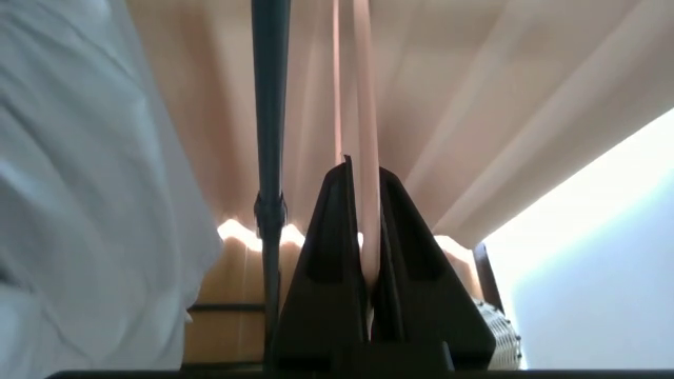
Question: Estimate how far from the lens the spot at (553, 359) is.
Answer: About 863mm.

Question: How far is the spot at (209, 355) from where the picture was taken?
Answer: About 913mm.

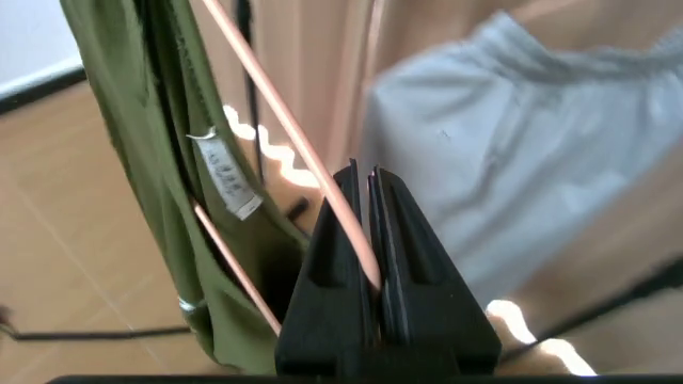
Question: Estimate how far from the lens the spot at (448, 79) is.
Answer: About 319mm.

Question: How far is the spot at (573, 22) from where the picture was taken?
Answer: About 522mm.

